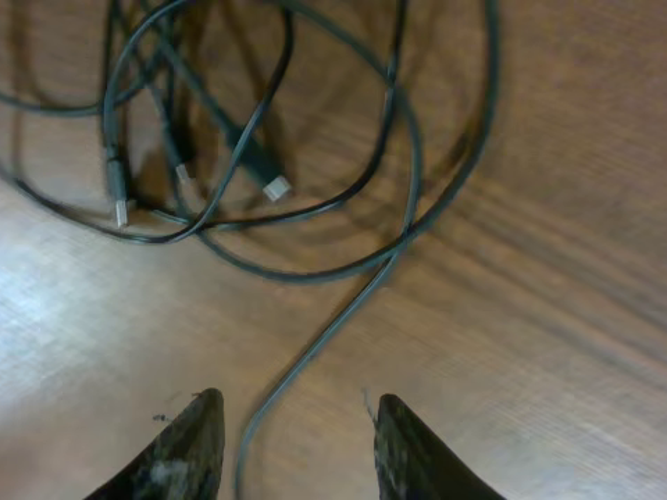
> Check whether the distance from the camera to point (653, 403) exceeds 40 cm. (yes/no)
no
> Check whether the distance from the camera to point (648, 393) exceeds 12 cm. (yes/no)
yes
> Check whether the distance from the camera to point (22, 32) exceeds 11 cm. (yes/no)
yes
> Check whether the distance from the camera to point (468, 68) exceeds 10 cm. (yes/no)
yes
